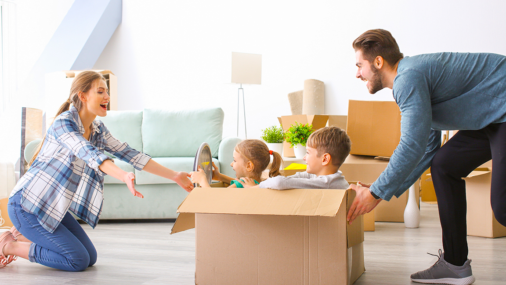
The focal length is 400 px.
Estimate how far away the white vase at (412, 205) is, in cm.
247.7
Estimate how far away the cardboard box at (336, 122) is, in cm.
311.3
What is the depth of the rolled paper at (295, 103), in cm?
448.8
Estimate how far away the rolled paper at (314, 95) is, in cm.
434.8
